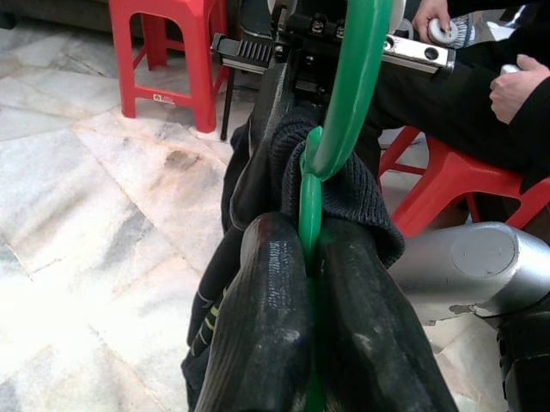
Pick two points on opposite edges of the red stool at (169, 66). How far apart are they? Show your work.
Actual size ~ 30.4 cm
Endpoints: (118, 66), (210, 66)
Size in pixels = 210 - 118 = 92 px
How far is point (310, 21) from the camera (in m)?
0.156
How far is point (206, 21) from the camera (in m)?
1.062
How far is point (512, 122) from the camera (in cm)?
53.2
